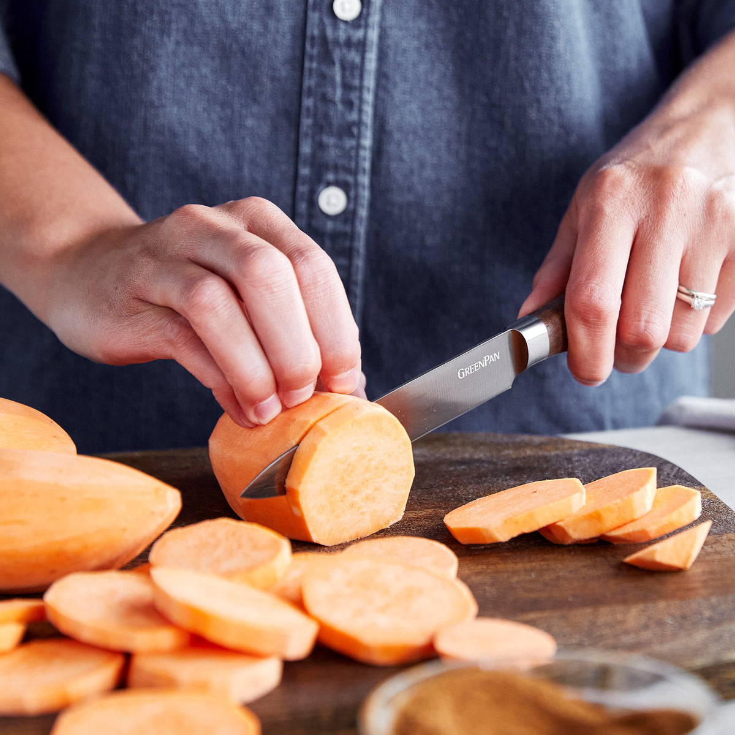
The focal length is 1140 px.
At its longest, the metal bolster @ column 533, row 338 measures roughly 0.02 m.
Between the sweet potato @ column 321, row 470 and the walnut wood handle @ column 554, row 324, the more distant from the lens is the walnut wood handle.
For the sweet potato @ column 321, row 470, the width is 0.05 m.
